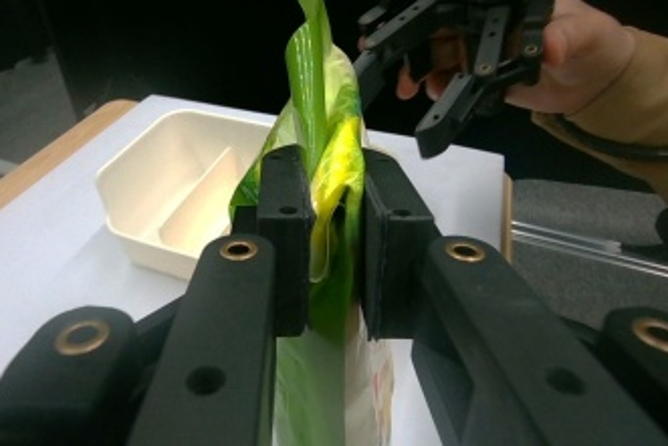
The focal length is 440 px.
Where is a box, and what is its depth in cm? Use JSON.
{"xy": [170, 178], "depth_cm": 45.2}
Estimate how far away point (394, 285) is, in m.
0.09
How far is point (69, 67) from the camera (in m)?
1.43
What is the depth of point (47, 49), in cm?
250.4
